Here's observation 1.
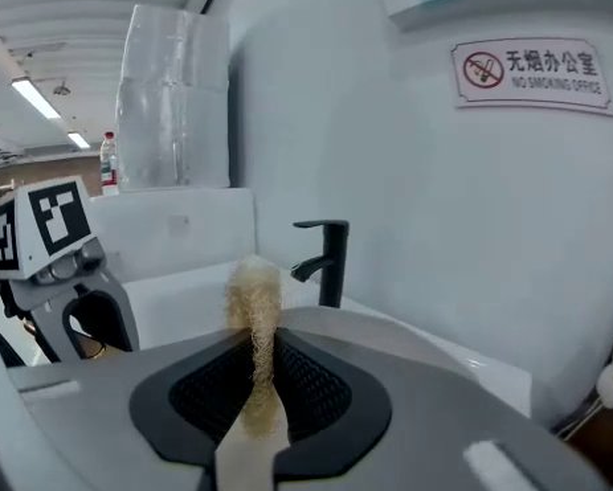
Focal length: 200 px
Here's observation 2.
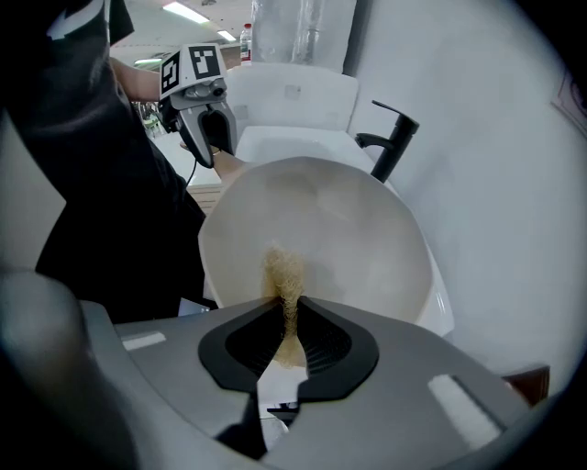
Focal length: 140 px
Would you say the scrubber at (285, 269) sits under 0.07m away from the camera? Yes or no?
No.
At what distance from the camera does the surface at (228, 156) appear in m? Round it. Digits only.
0.21
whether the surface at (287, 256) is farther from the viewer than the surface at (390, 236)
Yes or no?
No.
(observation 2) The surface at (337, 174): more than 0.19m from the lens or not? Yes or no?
Yes.
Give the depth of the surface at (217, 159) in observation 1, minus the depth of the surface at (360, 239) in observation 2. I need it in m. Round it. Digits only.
0.34
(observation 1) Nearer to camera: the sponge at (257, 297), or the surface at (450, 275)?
sponge at (257, 297)
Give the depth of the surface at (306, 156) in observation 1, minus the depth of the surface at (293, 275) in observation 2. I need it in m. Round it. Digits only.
0.36
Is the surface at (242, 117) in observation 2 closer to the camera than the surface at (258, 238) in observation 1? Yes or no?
Yes.
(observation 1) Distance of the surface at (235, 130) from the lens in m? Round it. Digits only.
0.67
